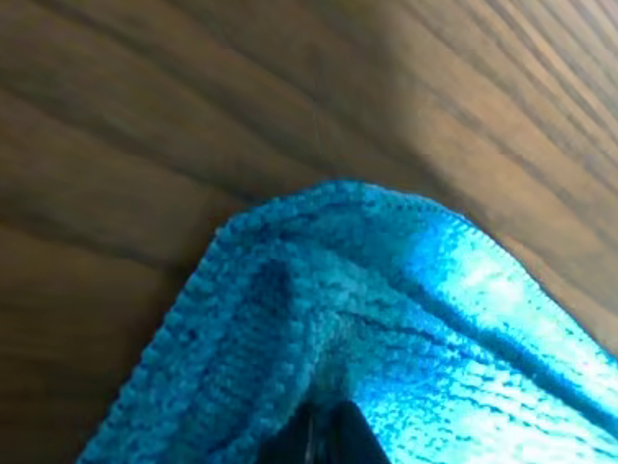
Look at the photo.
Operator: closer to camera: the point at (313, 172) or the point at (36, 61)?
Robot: The point at (36, 61)
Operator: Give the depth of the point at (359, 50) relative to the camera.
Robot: Approx. 9.6 centimeters
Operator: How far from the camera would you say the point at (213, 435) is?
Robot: Approx. 9.0 centimeters
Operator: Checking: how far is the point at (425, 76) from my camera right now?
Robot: Approx. 10.8 centimeters
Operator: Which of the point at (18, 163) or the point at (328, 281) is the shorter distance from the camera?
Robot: The point at (18, 163)
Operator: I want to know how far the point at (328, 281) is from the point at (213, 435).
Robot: Approx. 3.4 centimeters
